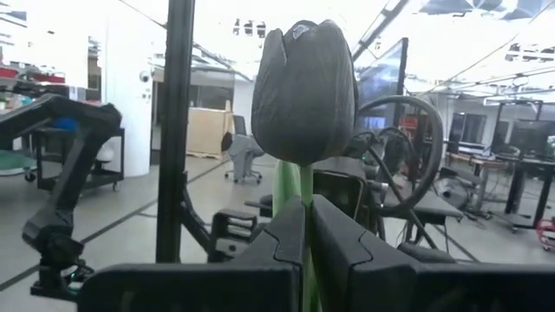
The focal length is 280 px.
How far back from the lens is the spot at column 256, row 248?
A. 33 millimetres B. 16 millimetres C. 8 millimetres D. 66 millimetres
D
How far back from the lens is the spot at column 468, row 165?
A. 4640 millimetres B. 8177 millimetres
A
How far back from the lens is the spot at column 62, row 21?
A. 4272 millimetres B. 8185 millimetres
A
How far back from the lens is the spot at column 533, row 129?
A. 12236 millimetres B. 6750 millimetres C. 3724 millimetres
C
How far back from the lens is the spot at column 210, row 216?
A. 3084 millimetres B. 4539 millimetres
A
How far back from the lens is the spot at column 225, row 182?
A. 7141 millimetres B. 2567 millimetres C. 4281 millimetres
C
